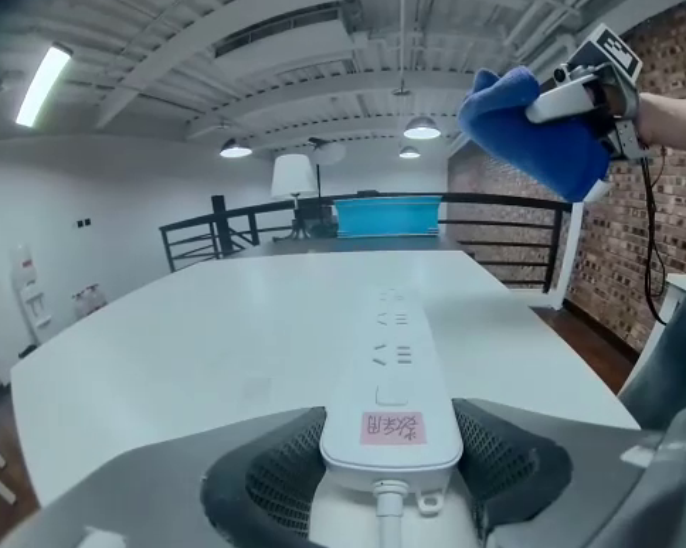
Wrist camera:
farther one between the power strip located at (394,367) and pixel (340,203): pixel (340,203)
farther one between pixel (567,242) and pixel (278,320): pixel (567,242)
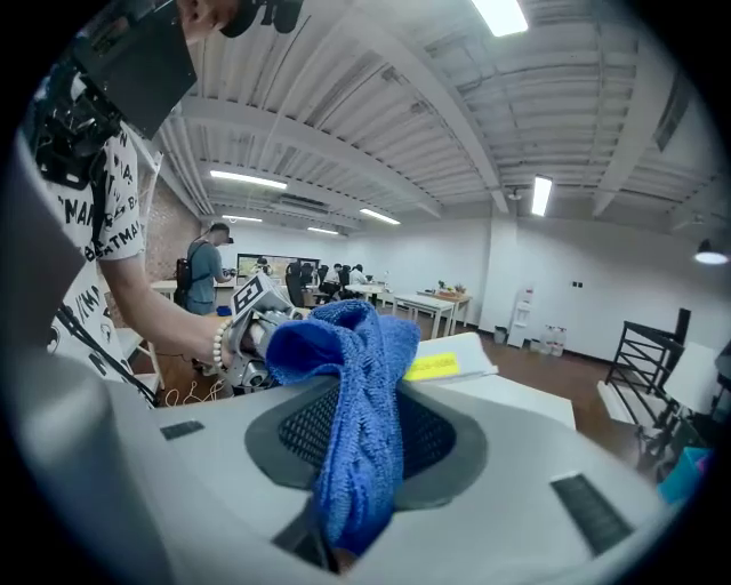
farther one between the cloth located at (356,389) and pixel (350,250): pixel (350,250)
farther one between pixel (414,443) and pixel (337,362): pixel (337,362)
